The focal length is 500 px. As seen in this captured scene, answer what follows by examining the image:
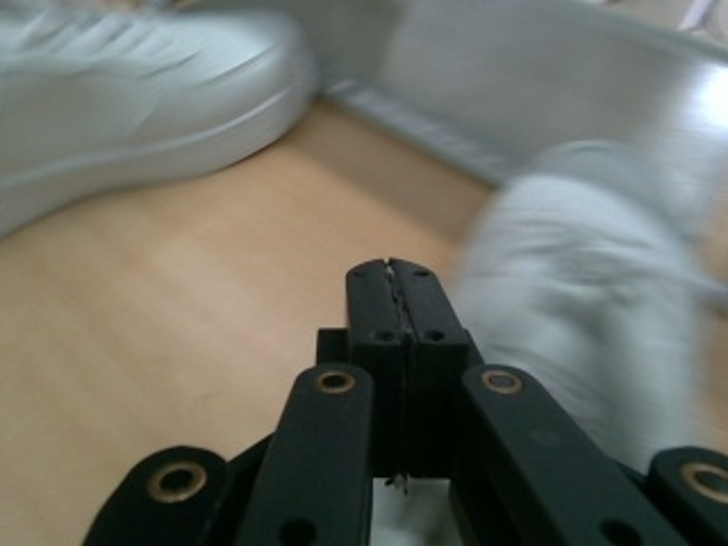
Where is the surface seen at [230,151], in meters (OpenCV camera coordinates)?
(-0.081, -0.074, 0.297)

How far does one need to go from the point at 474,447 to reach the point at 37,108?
253mm

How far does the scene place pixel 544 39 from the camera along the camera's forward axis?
408 mm

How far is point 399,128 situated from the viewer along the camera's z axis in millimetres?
328

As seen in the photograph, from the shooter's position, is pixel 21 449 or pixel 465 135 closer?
pixel 21 449

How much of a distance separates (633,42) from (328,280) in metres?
0.345

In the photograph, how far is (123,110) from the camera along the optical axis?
0.250 m

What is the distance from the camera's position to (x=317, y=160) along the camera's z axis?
0.312m

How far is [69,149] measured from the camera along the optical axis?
0.248 meters

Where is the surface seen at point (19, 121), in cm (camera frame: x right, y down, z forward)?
(-16.2, -7.1, 22.4)

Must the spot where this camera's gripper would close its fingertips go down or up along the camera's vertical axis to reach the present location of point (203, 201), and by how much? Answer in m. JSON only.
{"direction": "up", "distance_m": 0.051}

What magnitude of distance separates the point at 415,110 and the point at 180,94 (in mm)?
158

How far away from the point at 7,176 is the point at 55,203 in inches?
1.31

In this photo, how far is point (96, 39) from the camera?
0.775 ft

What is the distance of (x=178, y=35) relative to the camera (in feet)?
0.867

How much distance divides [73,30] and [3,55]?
36mm

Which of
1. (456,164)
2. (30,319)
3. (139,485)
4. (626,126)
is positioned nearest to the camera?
(139,485)

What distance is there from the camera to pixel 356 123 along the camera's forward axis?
335 mm

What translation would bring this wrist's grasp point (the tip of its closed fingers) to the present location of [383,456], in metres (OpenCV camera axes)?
(-0.001, 0.022, -0.032)

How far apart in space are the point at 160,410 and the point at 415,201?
0.178 meters

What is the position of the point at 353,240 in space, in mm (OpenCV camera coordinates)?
(-6, -18, 274)

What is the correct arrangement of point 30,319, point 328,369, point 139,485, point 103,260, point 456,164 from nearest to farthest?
point 139,485 < point 328,369 < point 30,319 < point 103,260 < point 456,164

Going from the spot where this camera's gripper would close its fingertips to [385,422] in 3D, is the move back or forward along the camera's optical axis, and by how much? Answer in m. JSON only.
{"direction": "back", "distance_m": 0.031}

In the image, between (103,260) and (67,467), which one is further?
(103,260)

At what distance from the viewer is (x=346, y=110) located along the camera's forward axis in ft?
1.127

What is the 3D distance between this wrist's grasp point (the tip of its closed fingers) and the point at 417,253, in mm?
161

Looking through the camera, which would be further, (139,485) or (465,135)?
(465,135)
